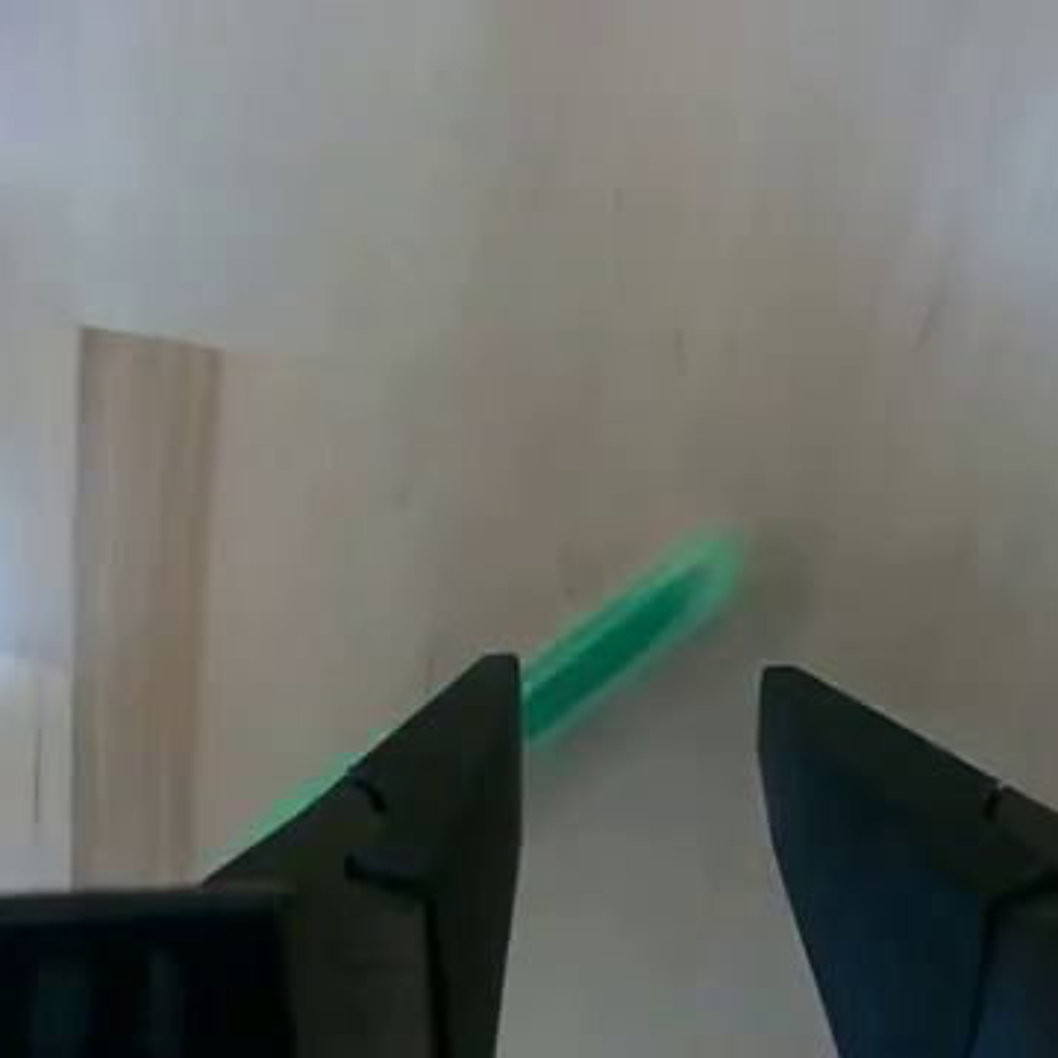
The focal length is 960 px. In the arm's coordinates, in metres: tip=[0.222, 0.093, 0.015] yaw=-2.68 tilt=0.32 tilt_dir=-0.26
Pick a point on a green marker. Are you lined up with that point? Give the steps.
Green marker: pixel (615, 636)
Going straight down, the gripper lands at: (658, 692)
Gap right in the image ≈ -0.005 m
Gap up in the image ≈ 0.007 m
Image right, in the arm's axes = (cos(yaw), sin(yaw)) = (cos(-2.68), sin(-2.68)) = (-0.895, -0.445)
Image up, in the arm's axes = (-sin(yaw), cos(yaw)) = (0.445, -0.895)
Move = gap right * image right + gap up * image up = -0.005 * (-0.895, -0.445) + 0.007 * (0.445, -0.895) = (0.008, -0.004) m
Goal = tip + move = (0.222, 0.093) + (0.008, -0.004) = (0.230, 0.089) m
Distance to move = sqrt(0.008^2 + (-0.004)^2) = 0.009 m
Lined up (within 0.02 m)? 0.009 < 0.02, so yes
